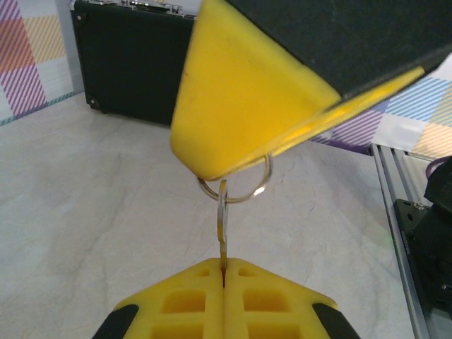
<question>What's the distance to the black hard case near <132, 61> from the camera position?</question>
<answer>That's 51.2 cm.</answer>
